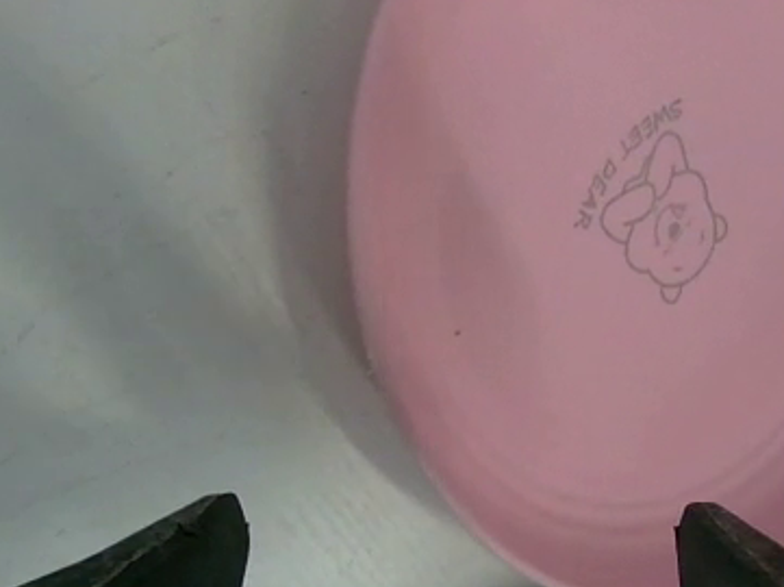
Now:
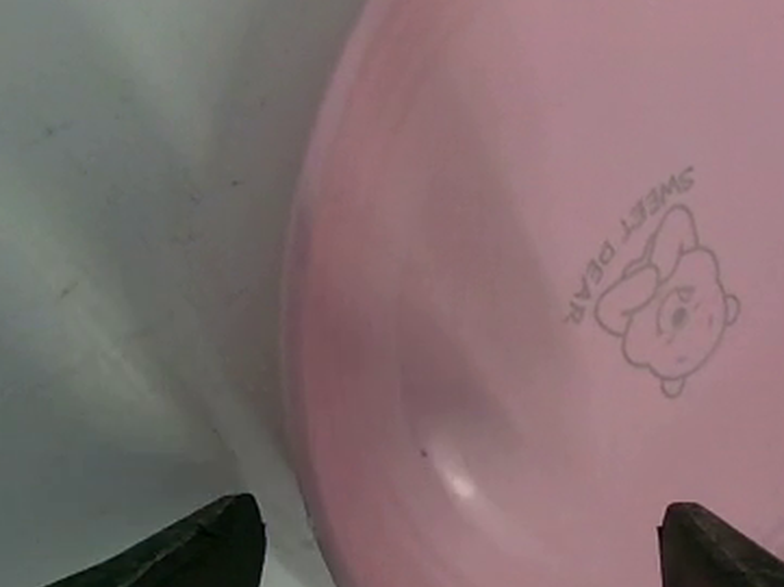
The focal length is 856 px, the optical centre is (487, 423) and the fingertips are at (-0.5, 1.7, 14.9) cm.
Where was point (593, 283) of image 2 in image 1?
[598, 194]
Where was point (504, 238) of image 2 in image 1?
[522, 150]
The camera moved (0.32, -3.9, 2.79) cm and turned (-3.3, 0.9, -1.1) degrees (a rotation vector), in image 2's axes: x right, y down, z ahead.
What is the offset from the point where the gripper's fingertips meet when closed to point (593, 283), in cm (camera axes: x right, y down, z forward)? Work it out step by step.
Match in image 1: (598, 194)
Lens distortion: small
Corrected for the turn = (598, 194) rotated by (3.3, -0.9, 1.1) degrees = (591, 143)
Shift in y = 143 − 283 = -140 px
Pixels from centre = 143 − 423 = -280 px
Depth = (focal length × move down − pixels from centre × move ahead) / shift = (856 × (-3.9) − (-280) × 2.79) / (-140) = (-3338.4 − (-781.2)) / (-140) = -2557.2 / (-140) = 18.3 cm
Right of the camera = (x − centre x) × depth / focal length = (593 − 487) × 18.3 / 856 = 2.3 cm
Down from the camera = (y − centre y) × depth / focal length = (283 − 423) × 18.3 / 856 = -3.0 cm
From the fingertips = (right, down, depth) − fingertips = (2.3, -3.0, 18.3) − (-0.5, 1.7, 14.9) = (2.8, -4.7, 3.4) cm
Would the fingertips close on that exact spot? no
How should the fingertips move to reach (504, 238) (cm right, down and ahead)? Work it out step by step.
Match in image 1: (522, 150)
Lens distortion: small
Corrected for the turn = (522, 150) rotated by (3.3, -0.9, 1.1) degrees = (515, 95)
Shift in y = 95 − 238 = -143 px
Pixels from centre = 95 − 423 = -328 px
Depth = (focal length × move down − pixels from centre × move ahead) / shift = (856 × (-3.9) − (-328) × 2.79) / (-143) = (-3338.4 − (-915.12)) / (-143) = -2423.28 / (-143) = 16.9 cm
Right of the camera = (x − centre x) × depth / focal length = (504 − 487) × 16.9 / 856 = 0.3 cm
Down from the camera = (y − centre y) × depth / focal length = (238 − 423) × 16.9 / 856 = -3.7 cm
From the fingertips = (right, down, depth) − fingertips = (0.3, -3.7, 16.9) − (-0.5, 1.7, 14.9) = (0.8, -5.4, 2.0) cm
Would the fingertips close on that exact spot? no
